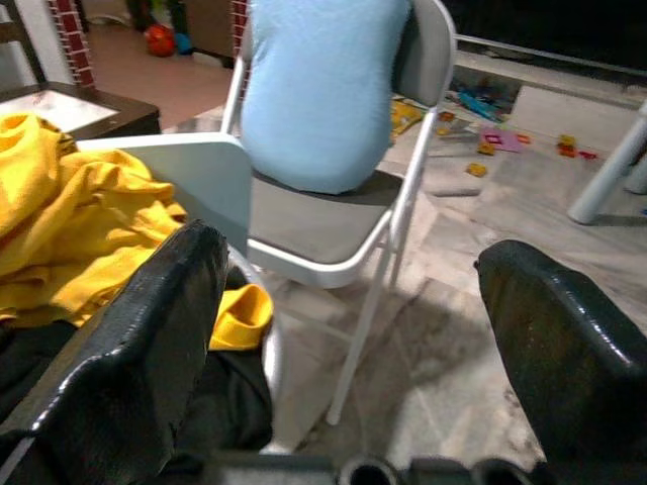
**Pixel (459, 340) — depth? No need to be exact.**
about 108 cm

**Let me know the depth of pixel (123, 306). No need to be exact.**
about 6 cm

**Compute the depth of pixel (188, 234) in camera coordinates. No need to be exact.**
about 9 cm

